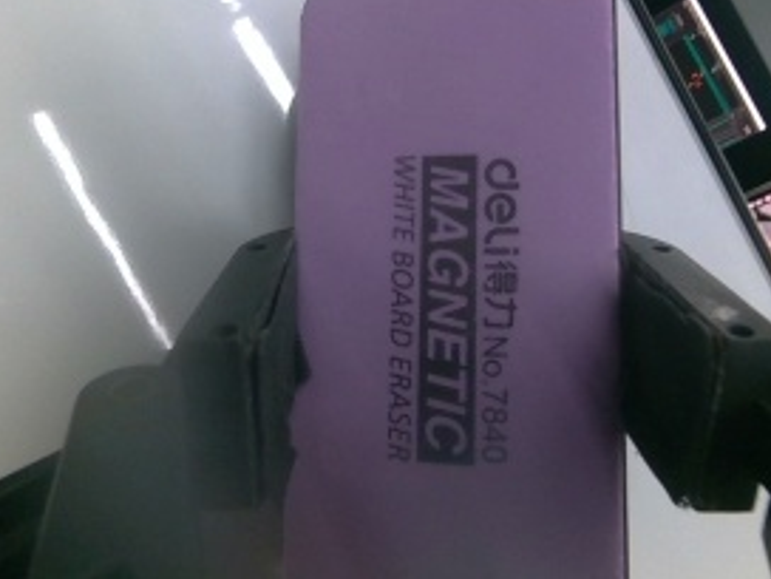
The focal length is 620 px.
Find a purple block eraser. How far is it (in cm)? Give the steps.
Pixel: (457, 481)
Endpoints: (299, 265), (616, 265)
Size in the image = 616 - 299 = 317 px
Physical size ≈ 4.4 cm
Distance from the camera = focal length · physical size / size in the image = 620 · 4.4 / 317 = 8.6 cm
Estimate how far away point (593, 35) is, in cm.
8.2
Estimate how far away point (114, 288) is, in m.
0.114
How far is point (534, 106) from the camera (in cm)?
8.4
